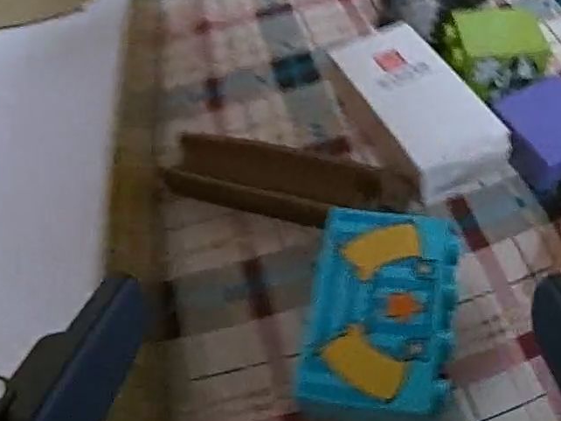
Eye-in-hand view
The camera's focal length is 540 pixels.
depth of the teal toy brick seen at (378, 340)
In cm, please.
14.2 cm.

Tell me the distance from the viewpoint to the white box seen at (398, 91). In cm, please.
21.1 cm.

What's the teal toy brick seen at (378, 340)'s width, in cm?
4.2 cm.

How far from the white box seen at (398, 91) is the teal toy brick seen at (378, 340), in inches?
4.0 in.

